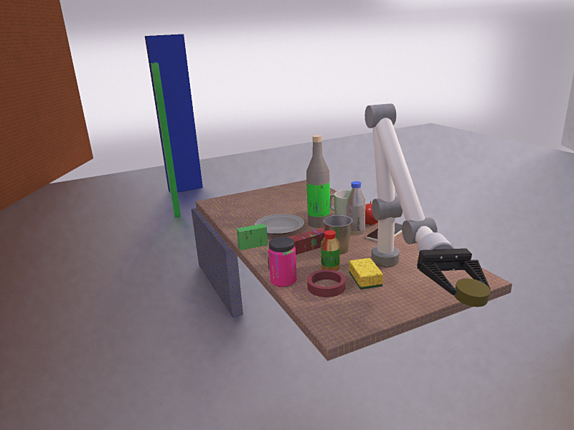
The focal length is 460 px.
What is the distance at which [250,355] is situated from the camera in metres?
2.218

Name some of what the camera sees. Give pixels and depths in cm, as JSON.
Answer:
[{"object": "cup", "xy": [340, 230], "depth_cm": 128.6}, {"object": "plate", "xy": [281, 223], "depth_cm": 155.6}, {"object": "box", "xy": [252, 236], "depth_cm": 138.2}, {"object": "bottle", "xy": [330, 251], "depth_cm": 121.2}]

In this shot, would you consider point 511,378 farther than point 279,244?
Yes

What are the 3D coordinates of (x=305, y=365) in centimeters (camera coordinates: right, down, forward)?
(8.6, 70.6, 213.7)

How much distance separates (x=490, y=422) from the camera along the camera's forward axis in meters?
1.780

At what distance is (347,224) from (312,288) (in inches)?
9.70

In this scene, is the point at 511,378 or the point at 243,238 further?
the point at 511,378

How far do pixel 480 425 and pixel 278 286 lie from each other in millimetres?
1165

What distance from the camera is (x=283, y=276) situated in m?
1.156

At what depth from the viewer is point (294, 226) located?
4.999ft

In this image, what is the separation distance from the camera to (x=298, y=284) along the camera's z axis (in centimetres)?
118.4

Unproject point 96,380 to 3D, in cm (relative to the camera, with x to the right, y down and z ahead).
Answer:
(-88.2, 76.9, 210.6)

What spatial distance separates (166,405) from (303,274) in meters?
1.119

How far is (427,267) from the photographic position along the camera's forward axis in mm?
934

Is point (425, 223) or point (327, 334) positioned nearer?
point (327, 334)

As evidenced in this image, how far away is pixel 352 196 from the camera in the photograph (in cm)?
140.6

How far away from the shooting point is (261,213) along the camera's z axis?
1.663m

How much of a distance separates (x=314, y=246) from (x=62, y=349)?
1.679 meters
